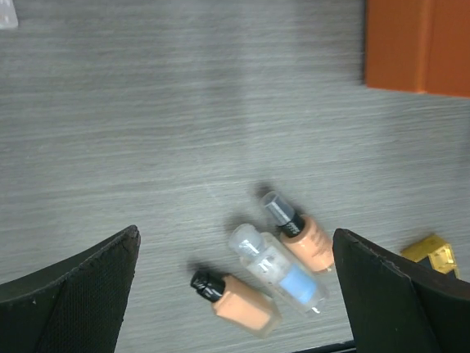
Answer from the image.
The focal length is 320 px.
Question: Quick one: is the dark cap at (210, 287) under 13 mm wide?
Answer: nope

Question: At what distance from the camera does the dark cap at (210, 287) appear? Measure in mm.
Answer: approx. 298 mm

